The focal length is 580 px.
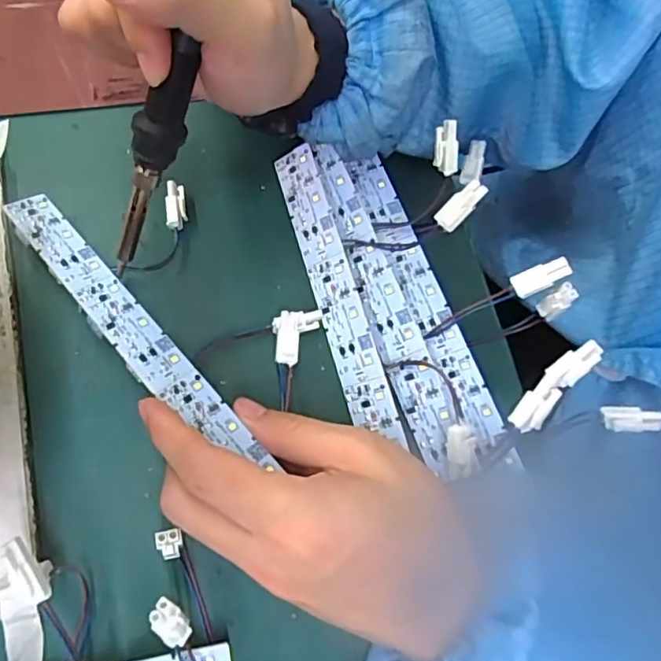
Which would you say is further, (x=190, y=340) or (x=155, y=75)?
(x=190, y=340)

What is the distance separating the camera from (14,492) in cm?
25.4

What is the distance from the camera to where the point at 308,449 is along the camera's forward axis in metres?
0.249

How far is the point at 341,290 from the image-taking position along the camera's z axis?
297 mm

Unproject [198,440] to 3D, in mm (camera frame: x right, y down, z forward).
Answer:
(-53, 42, 229)

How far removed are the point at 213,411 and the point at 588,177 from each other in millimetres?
283

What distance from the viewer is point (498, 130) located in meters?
0.348

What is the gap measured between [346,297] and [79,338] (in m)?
0.137

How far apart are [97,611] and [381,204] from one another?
0.788 ft

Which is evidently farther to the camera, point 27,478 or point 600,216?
point 600,216

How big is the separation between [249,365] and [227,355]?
13 millimetres

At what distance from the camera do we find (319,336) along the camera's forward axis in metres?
0.304

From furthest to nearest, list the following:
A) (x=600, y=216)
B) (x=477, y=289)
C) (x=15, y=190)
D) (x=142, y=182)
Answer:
1. (x=477, y=289)
2. (x=600, y=216)
3. (x=15, y=190)
4. (x=142, y=182)

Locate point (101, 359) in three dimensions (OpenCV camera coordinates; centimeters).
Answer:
(-11.7, 1.5, 28.2)

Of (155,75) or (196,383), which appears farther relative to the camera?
(196,383)

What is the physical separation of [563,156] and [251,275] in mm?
204

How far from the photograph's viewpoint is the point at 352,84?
0.268m

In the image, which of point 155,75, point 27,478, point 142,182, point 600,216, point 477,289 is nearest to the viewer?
point 155,75

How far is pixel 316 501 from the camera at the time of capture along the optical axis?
0.709 feet

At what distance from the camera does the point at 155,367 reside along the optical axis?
0.256 meters

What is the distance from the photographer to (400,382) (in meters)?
0.303

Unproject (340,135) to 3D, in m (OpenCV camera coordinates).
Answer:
(0.003, -0.100, 0.291)

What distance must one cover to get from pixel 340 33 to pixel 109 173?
14.2cm
